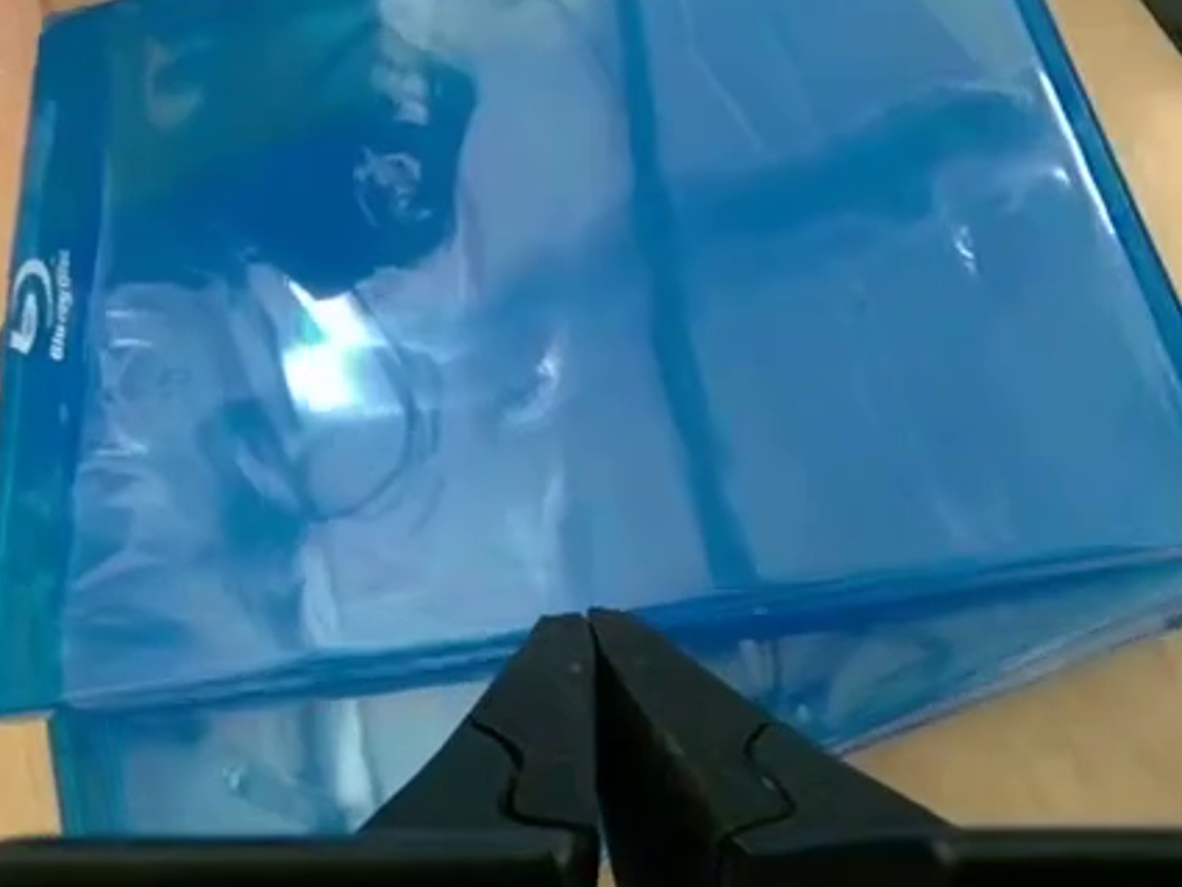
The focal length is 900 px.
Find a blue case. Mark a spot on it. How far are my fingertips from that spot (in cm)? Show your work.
Where the fingertips would meet: at (577, 633), depth ~ 11.0 cm
Blue case: at (582, 285), depth ~ 13.3 cm
Forward = object depth - fingertip depth = 13.3 - 11.0 = 2.3 cm
Right of the fingertips ~ 0.3 cm
Down from the fingertips ~ -4.7 cm
Distance = sqrt(forward**2 + right**2 + down**2) = sqrt(2.3**2 + 0.3**2 + (-4.7)**2) = 5.2 cm
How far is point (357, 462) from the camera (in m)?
0.131
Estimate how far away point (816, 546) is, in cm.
11.3
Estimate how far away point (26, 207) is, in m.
0.161
